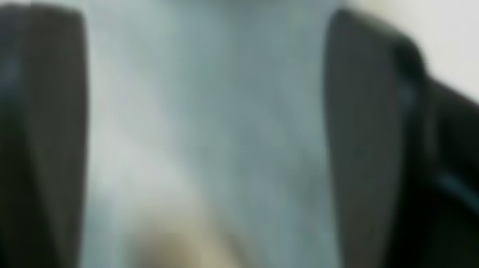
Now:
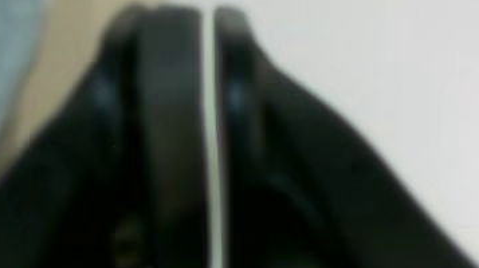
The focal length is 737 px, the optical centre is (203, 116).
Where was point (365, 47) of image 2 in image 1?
out of view
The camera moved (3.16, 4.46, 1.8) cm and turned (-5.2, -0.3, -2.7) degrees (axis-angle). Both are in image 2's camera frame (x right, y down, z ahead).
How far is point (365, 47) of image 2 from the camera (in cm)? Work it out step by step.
In image 1: out of view, so can't triangulate
Estimated depth ≈ 17.4 cm
